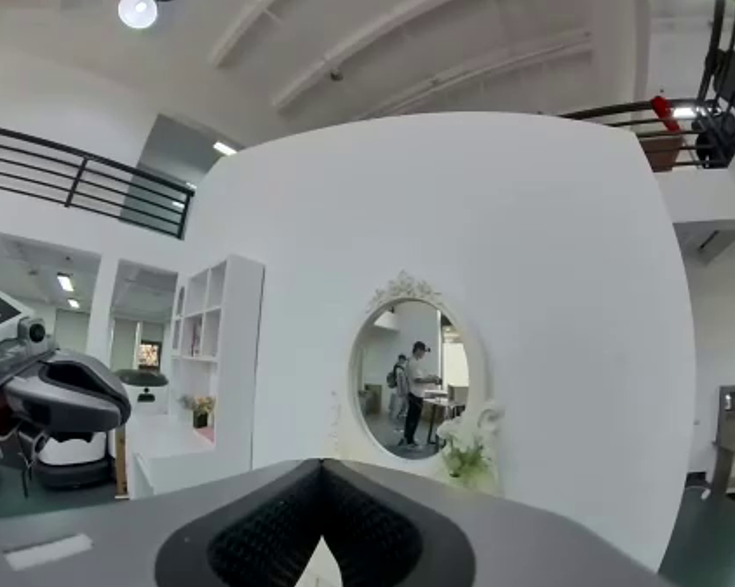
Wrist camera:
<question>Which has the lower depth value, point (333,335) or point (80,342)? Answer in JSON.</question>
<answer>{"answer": "point (333,335)"}</answer>
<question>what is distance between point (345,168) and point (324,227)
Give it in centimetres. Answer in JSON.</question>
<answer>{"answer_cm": 36}</answer>
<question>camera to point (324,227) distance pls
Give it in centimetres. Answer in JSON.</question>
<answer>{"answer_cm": 136}</answer>
